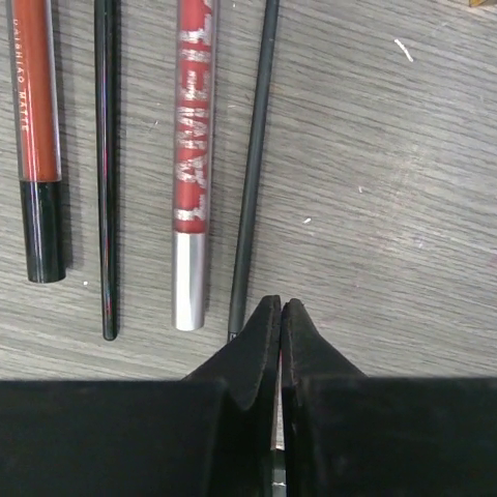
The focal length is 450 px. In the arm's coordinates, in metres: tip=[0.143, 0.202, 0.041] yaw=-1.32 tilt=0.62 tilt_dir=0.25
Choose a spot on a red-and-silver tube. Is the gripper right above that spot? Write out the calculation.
Red-and-silver tube: at (188, 271)
Where the gripper would land: (280, 277)
Offset right in the image: about -0.035 m
Offset up in the image: about 0.005 m
Image right, in the arm's axes = (cos(yaw), sin(yaw)) = (cos(-1.32), sin(-1.32)) = (0.248, -0.969)
Image up, in the arm's axes = (-sin(yaw), cos(yaw)) = (0.969, 0.248)
Move = offset right * image right + offset up * image up = -0.035 * (0.248, -0.969) + 0.005 * (0.969, 0.248) = (-0.004, 0.035) m
Goal = tip + move = (0.143, 0.202) + (-0.004, 0.035) = (0.139, 0.237) m
Length of the move = sqrt((-0.004)^2 + 0.035^2) = 0.035 m
Lined up (within 0.02 m)? 0.035 >= 0.02, so no
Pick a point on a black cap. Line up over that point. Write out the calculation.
Black cap: at (39, 194)
Where the gripper would land: (280, 277)
Offset right in the image: about -0.087 m
Offset up in the image: about 0.036 m
Image right, in the arm's axes = (cos(yaw), sin(yaw)) = (cos(-1.32), sin(-1.32)) = (0.248, -0.969)
Image up, in the arm's axes = (-sin(yaw), cos(yaw)) = (0.969, 0.248)
Move = offset right * image right + offset up * image up = -0.087 * (0.248, -0.969) + 0.036 * (0.969, 0.248) = (0.013, 0.093) m
Goal = tip + move = (0.143, 0.202) + (0.013, 0.093) = (0.156, 0.295) m
Length of the move = sqrt(0.013^2 + 0.093^2) = 0.094 m
Lined up to begin with (within 0.02 m)? 0.094 >= 0.02, so no
